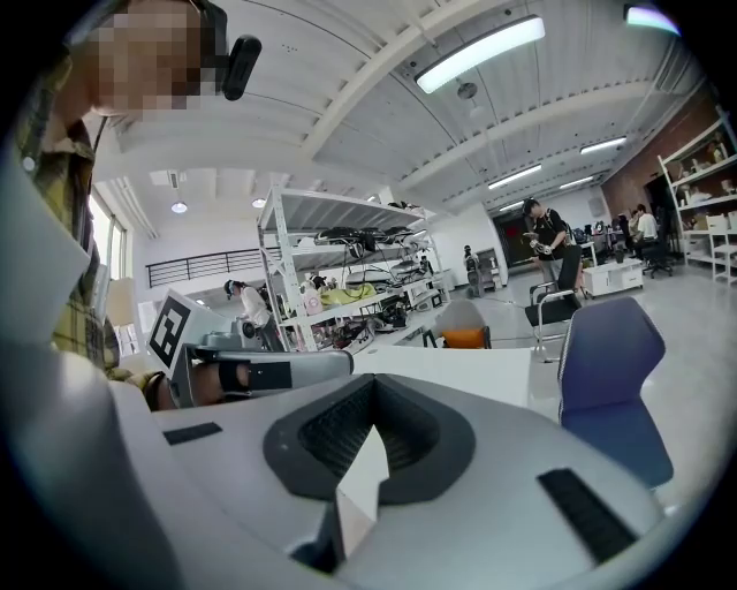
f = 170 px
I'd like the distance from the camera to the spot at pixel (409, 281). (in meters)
1.920 meters.

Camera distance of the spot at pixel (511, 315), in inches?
99.4 inches.

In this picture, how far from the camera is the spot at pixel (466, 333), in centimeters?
122.7 centimeters.

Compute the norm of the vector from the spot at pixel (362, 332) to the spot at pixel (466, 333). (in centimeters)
82.9 centimeters.

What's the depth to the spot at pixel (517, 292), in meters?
3.559 meters.

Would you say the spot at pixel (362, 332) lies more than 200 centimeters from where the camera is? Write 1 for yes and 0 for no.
0

